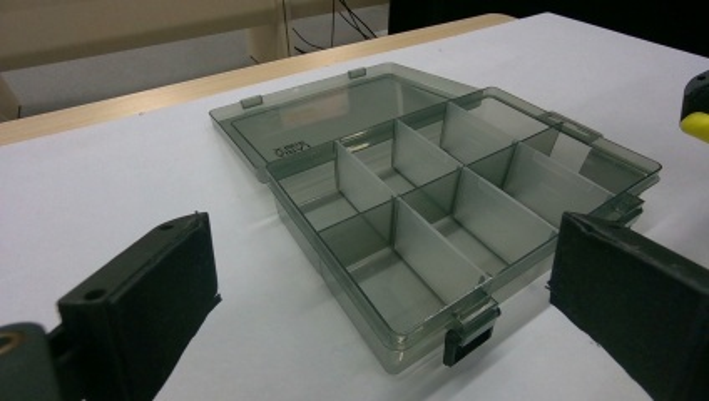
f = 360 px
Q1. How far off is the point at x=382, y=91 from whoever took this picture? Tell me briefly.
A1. The point at x=382, y=91 sits about 37.1 cm away.

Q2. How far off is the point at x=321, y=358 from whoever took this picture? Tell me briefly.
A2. The point at x=321, y=358 sits about 17.3 cm away.

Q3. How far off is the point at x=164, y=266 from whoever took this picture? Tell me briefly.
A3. The point at x=164, y=266 sits about 7.0 cm away.

